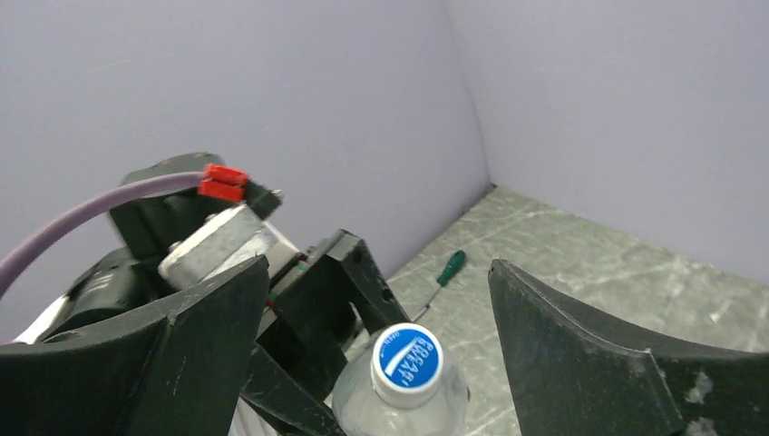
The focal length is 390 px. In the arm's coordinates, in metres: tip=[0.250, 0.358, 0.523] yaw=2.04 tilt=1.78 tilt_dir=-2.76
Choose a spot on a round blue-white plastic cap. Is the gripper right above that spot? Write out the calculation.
Round blue-white plastic cap: at (407, 358)
Going straight down, the gripper lands at: (408, 320)
Error right in the image ~ -0.003 m
Error up in the image ~ -0.014 m
Image right, in the arm's axes = (cos(yaw), sin(yaw)) = (cos(2.04), sin(2.04)) = (-0.452, 0.892)
Image up, in the arm's axes = (-sin(yaw), cos(yaw)) = (-0.892, -0.452)
Move = error right * image right + error up * image up = -0.003 * (-0.452, 0.892) + (-0.014) * (-0.892, -0.452) = (0.014, 0.004) m
New position = tip + move = (0.250, 0.358) + (0.014, 0.004) = (0.264, 0.362) m
Length of the move = sqrt(0.014**2 + 0.004**2) = 0.015 m
Lined up (within 0.02 m)? 0.015 < 0.02, so yes
